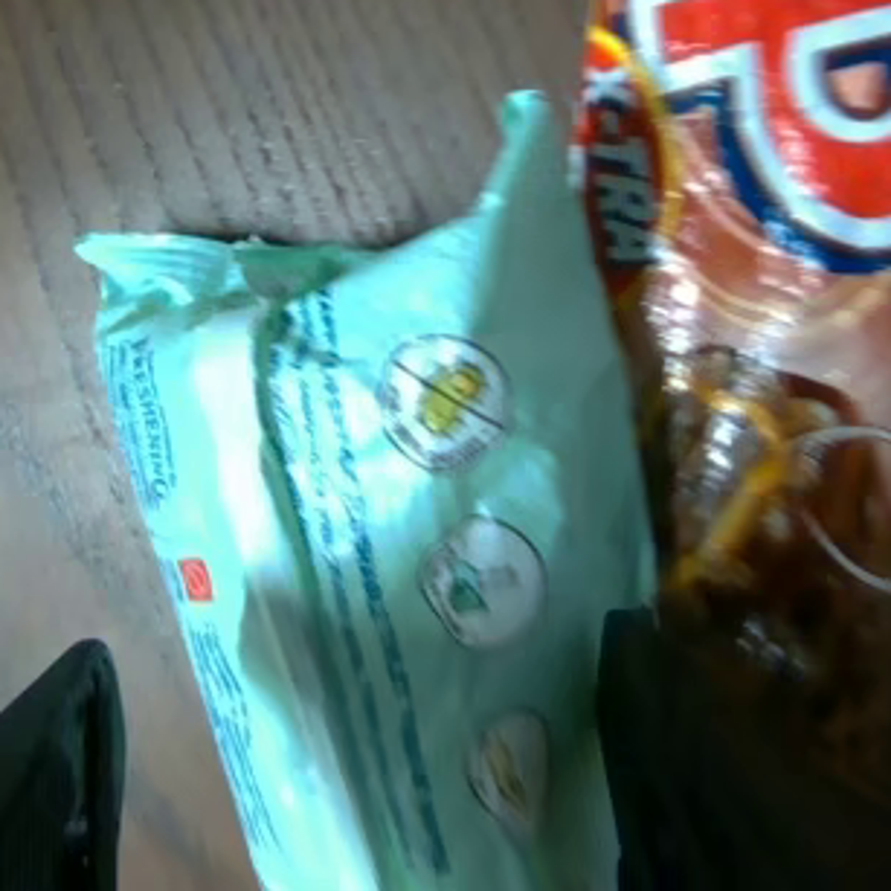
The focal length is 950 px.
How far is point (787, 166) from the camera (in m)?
0.092
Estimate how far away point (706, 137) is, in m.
0.095
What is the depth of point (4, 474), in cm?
16.5
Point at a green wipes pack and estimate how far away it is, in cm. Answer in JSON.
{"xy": [375, 399], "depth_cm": 8.9}
